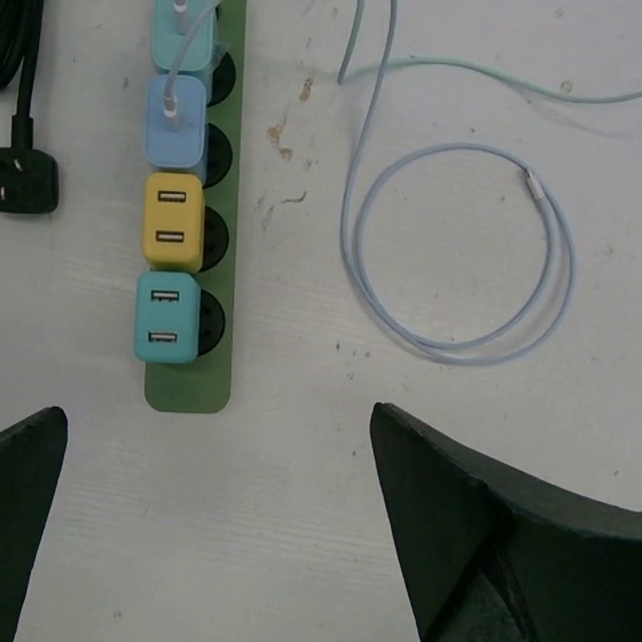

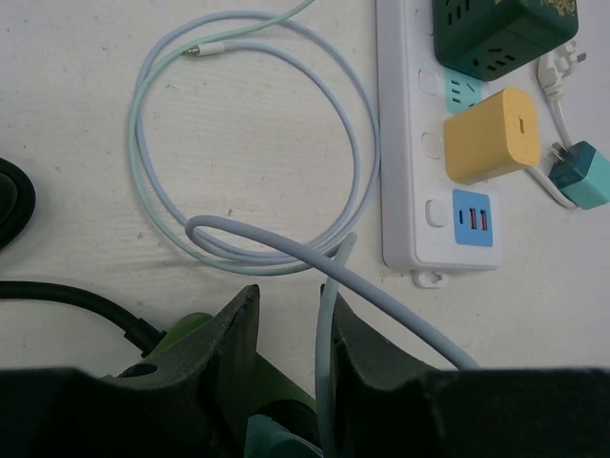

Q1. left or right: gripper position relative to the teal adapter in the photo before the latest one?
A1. right

